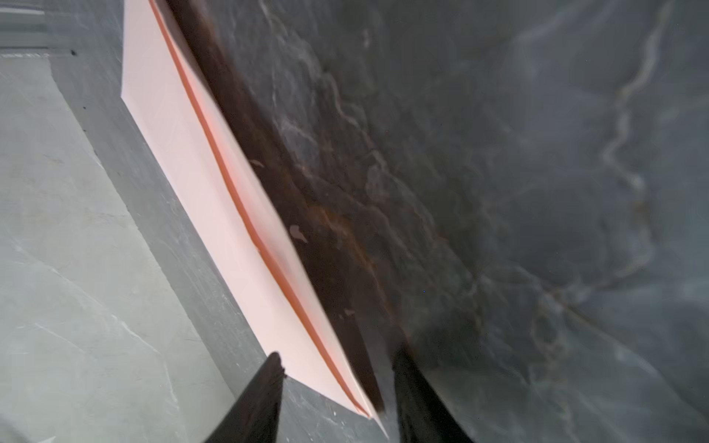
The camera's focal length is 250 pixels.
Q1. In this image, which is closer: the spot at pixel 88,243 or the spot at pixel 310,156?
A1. the spot at pixel 310,156

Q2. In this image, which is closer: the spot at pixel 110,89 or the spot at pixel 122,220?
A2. the spot at pixel 110,89

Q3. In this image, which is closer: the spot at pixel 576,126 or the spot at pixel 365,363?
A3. the spot at pixel 576,126

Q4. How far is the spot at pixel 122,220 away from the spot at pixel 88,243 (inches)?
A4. 1.9 inches

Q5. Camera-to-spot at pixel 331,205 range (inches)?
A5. 3.3 inches

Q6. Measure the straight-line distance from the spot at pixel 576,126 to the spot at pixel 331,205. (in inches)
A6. 2.4 inches

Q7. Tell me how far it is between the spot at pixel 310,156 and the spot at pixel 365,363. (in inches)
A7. 3.5 inches

